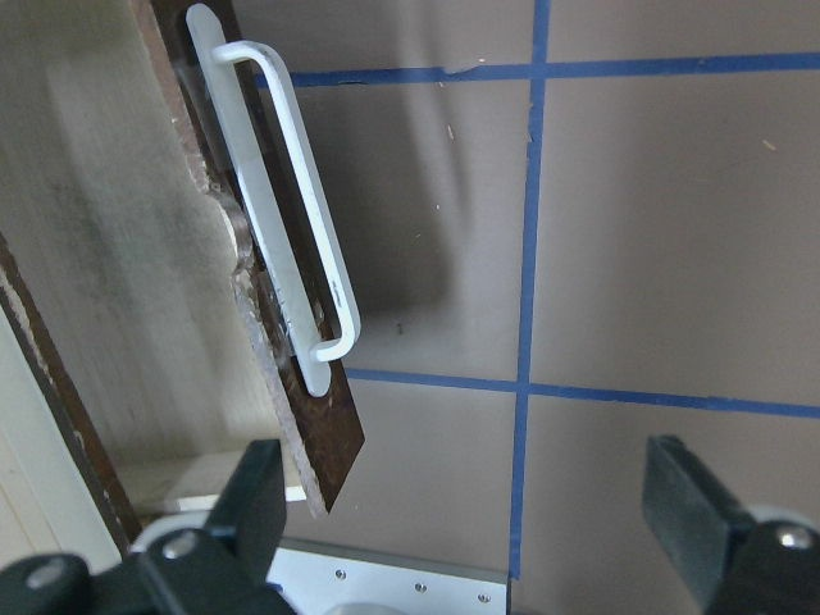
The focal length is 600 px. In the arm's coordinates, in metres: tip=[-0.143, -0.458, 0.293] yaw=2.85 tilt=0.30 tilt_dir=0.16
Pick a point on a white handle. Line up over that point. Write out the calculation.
White handle: pixel (218, 54)
Spot straight below the gripper: (556, 226)
Offset right in the image: about -0.141 m
Offset up in the image: about 0.108 m
Image right, in the arm's axes = (cos(yaw), sin(yaw)) = (cos(2.85), sin(2.85)) = (-0.958, 0.287)
Image up, in the arm's axes = (-sin(yaw), cos(yaw)) = (-0.287, -0.958)
Move = offset right * image right + offset up * image up = -0.141 * (-0.958, 0.287) + 0.108 * (-0.287, -0.958) = (0.104, -0.144) m
Target = tip + move = (-0.143, -0.458) + (0.104, -0.144) = (-0.039, -0.602) m
Length of the move = sqrt(0.104^2 + (-0.144)^2) = 0.178 m
Lined up before the move (within 0.02 m)? 0.178 >= 0.02, so no
